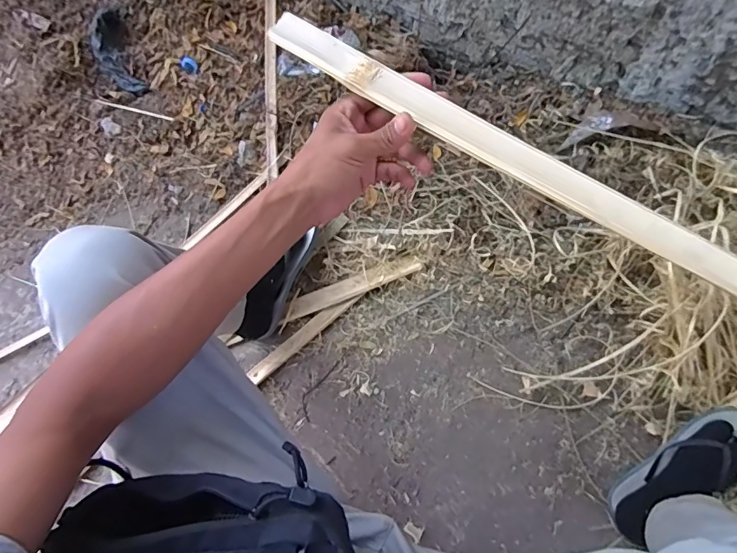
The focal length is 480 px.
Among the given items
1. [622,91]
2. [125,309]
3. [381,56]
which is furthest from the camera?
[381,56]

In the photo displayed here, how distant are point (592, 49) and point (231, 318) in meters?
0.796

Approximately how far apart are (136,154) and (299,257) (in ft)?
1.575

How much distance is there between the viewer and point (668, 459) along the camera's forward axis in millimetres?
757

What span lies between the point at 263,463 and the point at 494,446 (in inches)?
19.18

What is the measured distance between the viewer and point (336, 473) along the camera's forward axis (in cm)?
81.7

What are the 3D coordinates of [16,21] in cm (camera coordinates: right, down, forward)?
(-80.9, -58.6, 109.6)

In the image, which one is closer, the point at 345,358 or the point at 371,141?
the point at 371,141

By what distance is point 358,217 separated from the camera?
0.959 m

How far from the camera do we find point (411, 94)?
1.295 feet

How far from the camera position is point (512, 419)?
0.837m

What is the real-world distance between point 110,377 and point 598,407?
0.770 m

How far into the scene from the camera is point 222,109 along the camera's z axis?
1.022m

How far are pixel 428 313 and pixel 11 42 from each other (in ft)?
3.781

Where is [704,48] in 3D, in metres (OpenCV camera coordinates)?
(0.535, -0.362, 0.758)

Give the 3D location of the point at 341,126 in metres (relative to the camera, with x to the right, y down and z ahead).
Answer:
(-0.023, -0.126, 0.402)

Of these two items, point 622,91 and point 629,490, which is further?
point 622,91

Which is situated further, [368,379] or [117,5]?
[117,5]

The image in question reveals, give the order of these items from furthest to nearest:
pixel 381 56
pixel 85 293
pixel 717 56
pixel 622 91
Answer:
1. pixel 381 56
2. pixel 622 91
3. pixel 717 56
4. pixel 85 293

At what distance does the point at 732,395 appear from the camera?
2.475 feet

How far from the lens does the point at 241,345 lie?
0.897m

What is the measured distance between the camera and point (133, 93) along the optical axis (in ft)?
3.575

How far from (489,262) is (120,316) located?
0.680m
